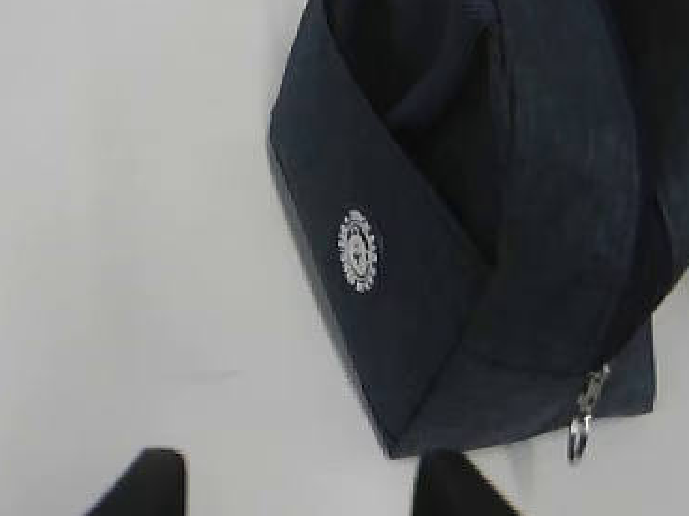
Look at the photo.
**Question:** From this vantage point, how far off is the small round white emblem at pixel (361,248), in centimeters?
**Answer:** approximately 38.1 cm

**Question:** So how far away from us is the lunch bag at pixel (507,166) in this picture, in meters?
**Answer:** approximately 0.269 m

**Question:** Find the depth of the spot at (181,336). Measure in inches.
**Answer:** approximately 16.6 in

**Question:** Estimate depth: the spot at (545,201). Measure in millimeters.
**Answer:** approximately 272 mm

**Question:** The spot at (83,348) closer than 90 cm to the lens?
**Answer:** yep

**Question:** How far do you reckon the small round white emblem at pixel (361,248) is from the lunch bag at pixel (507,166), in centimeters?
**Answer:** approximately 12.1 cm

